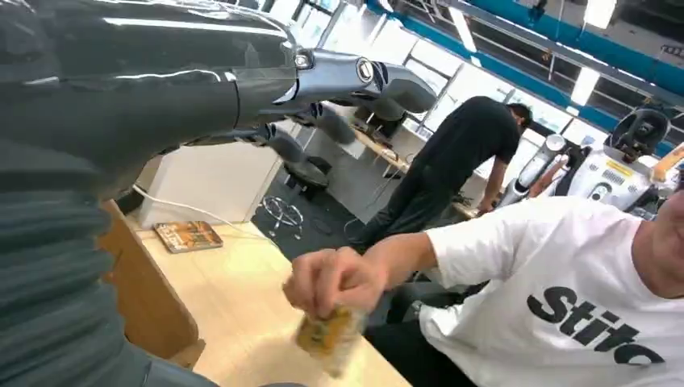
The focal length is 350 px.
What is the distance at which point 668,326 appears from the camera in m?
0.456

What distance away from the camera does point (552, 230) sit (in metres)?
0.538

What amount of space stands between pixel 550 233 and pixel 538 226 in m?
0.019

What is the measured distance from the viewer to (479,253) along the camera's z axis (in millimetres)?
546

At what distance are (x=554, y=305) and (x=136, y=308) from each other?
0.556 metres

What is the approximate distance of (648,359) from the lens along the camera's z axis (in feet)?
1.535

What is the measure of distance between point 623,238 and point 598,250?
0.118 feet

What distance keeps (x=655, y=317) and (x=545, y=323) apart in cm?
13.4

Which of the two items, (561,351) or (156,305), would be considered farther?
(561,351)

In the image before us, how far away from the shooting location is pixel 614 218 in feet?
1.676

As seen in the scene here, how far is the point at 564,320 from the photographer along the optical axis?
52.0cm

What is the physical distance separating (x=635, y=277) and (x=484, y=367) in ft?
0.918

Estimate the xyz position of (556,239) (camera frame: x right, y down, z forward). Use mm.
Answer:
(325, 70, 532)

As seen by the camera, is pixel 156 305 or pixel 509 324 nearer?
pixel 156 305

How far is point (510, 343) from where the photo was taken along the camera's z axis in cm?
57.2

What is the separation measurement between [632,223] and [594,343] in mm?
184

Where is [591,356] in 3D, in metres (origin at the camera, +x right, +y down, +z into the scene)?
(0.359, 0.238, 0.502)

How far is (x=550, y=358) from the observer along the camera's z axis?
53.3cm

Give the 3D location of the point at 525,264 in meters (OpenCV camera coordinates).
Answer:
(0.287, 0.112, 0.555)

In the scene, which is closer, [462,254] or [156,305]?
[156,305]

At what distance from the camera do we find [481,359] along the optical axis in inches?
24.09
